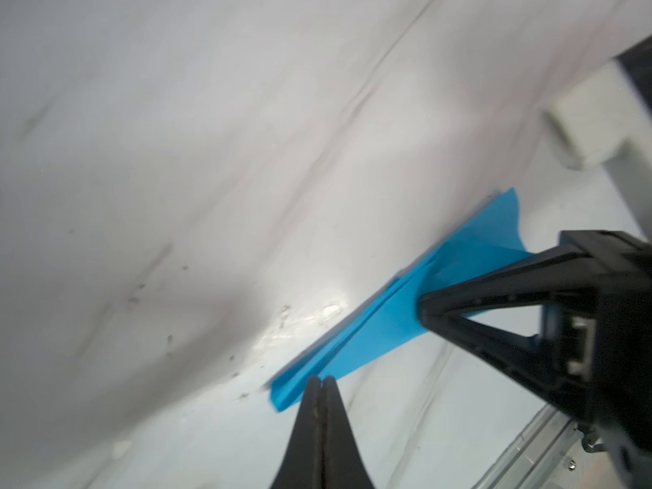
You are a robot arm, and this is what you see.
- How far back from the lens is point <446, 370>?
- 7.3 inches
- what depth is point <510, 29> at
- 7.1 inches
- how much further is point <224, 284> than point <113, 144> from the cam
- 0.9 inches
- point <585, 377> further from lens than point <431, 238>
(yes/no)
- no
